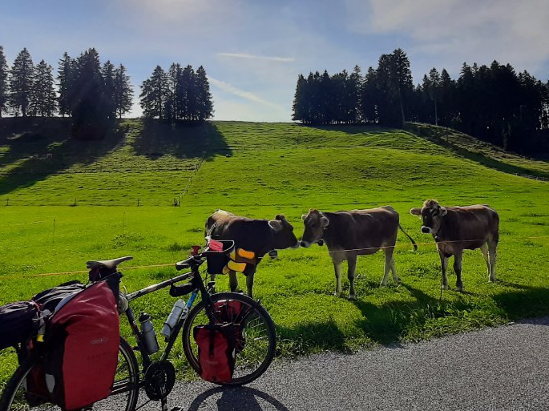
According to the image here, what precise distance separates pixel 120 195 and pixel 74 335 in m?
48.0

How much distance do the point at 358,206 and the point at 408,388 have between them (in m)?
31.1

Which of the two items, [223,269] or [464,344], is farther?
[464,344]

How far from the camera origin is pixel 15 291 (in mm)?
12550

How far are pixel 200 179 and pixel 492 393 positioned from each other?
53688 millimetres

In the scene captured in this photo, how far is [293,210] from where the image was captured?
114ft

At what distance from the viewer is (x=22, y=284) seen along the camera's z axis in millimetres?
13335

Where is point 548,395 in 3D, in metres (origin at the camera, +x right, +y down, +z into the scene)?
(3.58, 2.46, 5.33)

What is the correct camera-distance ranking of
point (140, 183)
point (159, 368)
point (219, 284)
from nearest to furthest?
1. point (159, 368)
2. point (219, 284)
3. point (140, 183)

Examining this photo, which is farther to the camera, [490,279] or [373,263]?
[373,263]

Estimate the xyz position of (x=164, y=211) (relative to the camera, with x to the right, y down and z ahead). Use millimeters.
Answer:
(-9805, 463, 35859)

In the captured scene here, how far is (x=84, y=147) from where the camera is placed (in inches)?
3108

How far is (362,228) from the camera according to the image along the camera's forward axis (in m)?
11.2

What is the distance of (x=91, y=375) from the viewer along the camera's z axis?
3956 mm

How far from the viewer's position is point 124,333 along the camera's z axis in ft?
29.1

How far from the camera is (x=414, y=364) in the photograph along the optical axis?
630 centimetres

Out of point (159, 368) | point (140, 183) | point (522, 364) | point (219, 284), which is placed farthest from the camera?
point (140, 183)

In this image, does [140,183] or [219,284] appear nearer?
[219,284]

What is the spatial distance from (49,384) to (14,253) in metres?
18.7

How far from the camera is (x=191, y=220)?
2927 cm

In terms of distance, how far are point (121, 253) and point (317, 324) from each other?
1342 cm

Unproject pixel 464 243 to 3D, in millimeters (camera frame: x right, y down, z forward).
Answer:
(5368, 1054, 11237)

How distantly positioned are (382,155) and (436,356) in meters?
66.8
